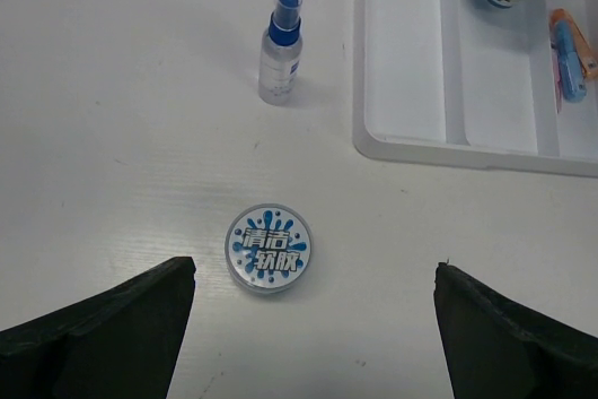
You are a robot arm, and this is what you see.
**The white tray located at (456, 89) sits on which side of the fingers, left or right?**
right

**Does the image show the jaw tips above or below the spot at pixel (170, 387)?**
above

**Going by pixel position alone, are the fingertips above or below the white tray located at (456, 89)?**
below

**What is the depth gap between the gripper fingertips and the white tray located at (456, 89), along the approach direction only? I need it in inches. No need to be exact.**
11 in

